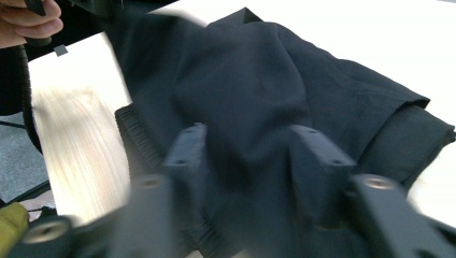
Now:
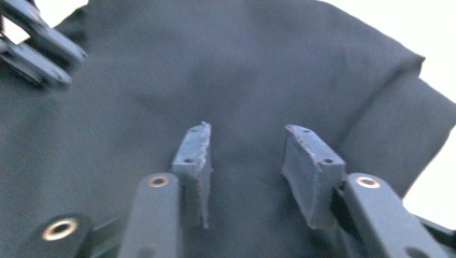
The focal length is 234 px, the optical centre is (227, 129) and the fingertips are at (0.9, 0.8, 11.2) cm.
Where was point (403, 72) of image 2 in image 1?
[409, 105]
